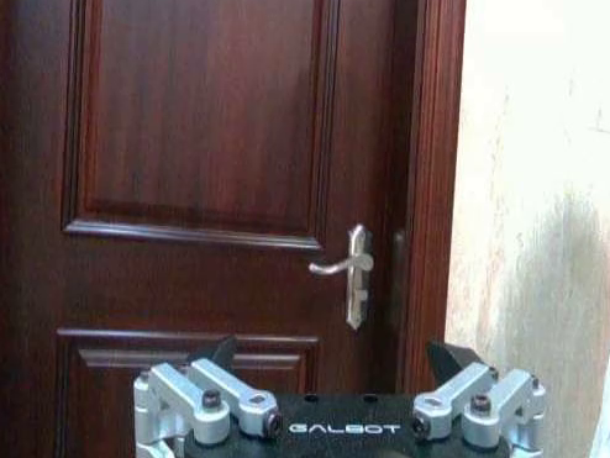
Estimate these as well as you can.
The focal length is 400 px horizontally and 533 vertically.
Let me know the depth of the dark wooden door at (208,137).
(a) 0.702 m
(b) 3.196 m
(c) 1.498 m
a
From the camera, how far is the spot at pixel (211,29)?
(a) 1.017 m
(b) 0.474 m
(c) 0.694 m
c
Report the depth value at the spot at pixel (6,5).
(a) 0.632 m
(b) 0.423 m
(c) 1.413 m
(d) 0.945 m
a
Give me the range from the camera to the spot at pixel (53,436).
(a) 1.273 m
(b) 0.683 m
b
